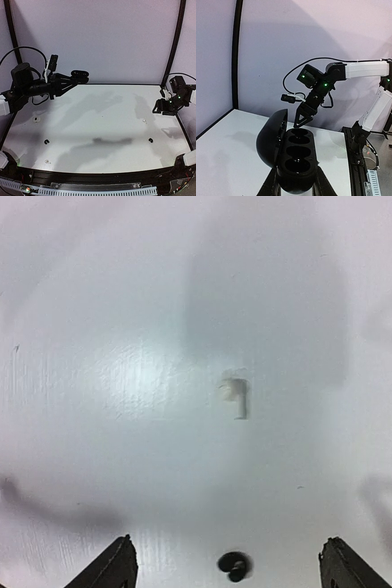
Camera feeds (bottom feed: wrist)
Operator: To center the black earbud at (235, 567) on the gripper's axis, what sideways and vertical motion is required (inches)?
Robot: right: 0.2 and down: 5.3
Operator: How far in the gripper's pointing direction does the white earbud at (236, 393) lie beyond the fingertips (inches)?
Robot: 5.8
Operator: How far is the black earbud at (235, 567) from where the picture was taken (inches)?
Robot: 9.0
